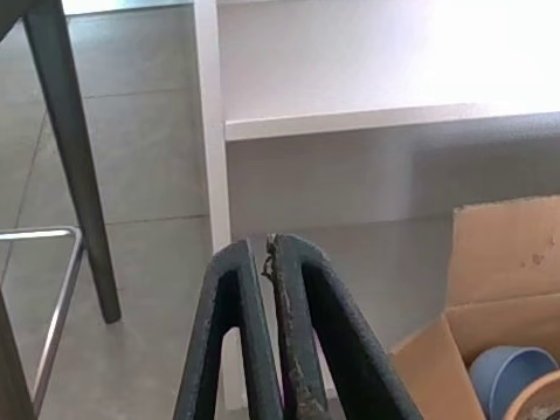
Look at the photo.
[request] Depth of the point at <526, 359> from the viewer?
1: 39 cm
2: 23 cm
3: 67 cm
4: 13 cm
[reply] 3: 67 cm
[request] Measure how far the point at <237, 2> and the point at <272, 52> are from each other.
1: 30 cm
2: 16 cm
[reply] 2: 16 cm
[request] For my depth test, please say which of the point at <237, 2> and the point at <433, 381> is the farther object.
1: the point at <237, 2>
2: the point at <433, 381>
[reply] 1: the point at <237, 2>
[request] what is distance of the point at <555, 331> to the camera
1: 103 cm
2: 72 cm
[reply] 2: 72 cm
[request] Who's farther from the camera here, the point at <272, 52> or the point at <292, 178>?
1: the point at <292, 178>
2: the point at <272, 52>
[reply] 1: the point at <292, 178>
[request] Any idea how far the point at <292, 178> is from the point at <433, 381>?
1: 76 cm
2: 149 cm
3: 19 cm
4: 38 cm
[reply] 4: 38 cm
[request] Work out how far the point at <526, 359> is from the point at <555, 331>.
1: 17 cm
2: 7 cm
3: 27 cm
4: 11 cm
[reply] 2: 7 cm
